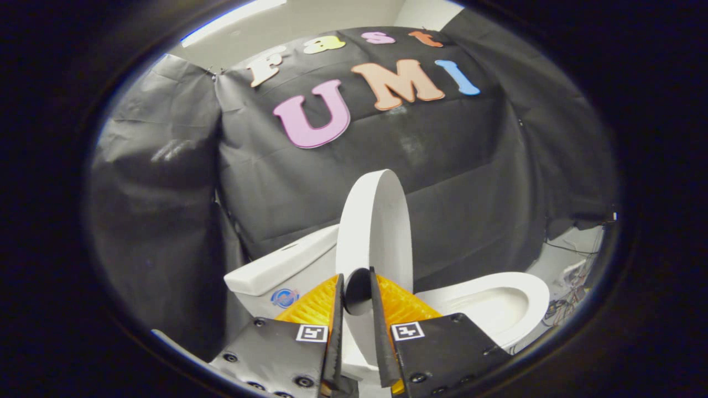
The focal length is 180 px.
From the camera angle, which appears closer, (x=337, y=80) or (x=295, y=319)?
(x=295, y=319)

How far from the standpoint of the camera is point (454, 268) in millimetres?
645

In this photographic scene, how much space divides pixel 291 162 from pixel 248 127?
12.43 inches

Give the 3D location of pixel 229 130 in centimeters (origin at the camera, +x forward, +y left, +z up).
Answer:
(62.3, 60.0, 40.8)

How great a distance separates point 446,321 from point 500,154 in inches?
35.34

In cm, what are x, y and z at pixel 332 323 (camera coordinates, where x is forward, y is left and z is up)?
(7.5, 1.3, -7.0)

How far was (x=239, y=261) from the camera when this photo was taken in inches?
21.37

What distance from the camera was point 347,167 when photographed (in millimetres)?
647

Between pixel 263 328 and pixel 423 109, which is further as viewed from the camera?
pixel 423 109

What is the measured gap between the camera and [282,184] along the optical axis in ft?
2.146

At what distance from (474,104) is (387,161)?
563mm

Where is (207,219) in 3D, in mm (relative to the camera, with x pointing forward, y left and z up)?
(482, 537, -55)

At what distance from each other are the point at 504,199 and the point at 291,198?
921 millimetres

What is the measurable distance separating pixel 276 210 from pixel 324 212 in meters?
0.195

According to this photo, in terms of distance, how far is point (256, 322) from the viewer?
60mm

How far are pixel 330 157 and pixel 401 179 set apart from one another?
0.279m

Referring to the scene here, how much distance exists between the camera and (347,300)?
116 millimetres

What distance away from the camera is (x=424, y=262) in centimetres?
65.5

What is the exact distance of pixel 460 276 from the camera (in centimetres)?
63.9

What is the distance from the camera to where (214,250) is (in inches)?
18.26

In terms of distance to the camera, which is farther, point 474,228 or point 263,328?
point 474,228
